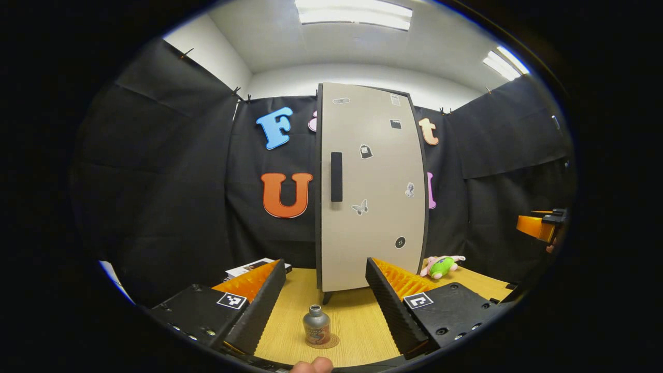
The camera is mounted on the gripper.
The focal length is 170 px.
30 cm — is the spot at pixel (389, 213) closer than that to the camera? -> no
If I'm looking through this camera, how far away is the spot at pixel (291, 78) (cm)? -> 141.1 cm
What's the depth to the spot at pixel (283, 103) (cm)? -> 104.6 cm
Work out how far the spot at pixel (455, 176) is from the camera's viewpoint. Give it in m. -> 1.011 m
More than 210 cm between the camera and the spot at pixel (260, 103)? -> no
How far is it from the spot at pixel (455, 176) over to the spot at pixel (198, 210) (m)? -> 1.720 m
